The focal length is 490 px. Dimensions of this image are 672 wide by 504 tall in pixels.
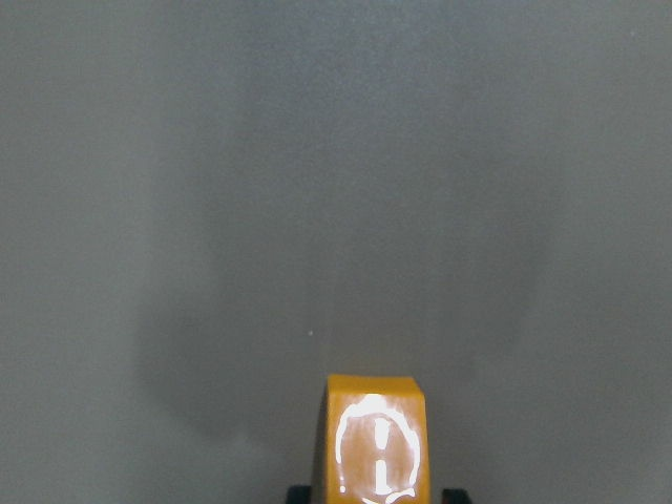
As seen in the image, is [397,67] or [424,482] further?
[397,67]

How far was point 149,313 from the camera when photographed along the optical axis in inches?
6.82

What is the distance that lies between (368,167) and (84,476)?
0.495 ft

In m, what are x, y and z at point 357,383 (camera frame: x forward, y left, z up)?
(0.159, -0.007, -0.044)

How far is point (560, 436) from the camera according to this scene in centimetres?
18.2

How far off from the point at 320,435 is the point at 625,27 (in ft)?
0.610

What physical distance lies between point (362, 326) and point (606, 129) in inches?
4.56

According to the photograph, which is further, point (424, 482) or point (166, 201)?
point (166, 201)

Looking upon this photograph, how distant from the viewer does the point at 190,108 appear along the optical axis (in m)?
0.172

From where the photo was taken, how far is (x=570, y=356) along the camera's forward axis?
18.1cm

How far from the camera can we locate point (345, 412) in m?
0.147

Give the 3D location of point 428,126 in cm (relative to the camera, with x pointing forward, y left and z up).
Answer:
(17.6, -3.3, 4.5)

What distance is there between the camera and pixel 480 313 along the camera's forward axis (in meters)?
0.179

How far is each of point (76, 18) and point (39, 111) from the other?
0.035 meters

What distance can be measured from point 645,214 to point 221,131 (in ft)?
0.523

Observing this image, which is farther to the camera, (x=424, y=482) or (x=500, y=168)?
(x=500, y=168)

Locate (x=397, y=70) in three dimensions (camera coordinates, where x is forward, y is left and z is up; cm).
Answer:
(17.5, -2.2, 6.5)

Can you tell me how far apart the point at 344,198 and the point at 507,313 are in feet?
0.241

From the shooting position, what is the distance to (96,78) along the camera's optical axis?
0.170 meters

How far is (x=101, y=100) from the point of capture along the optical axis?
0.170 metres

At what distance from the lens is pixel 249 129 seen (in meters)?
0.173
